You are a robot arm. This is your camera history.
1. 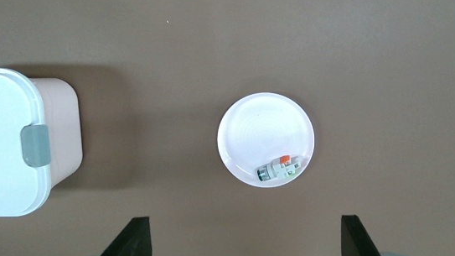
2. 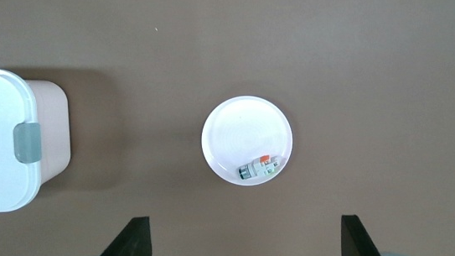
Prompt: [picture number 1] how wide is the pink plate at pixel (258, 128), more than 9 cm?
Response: yep

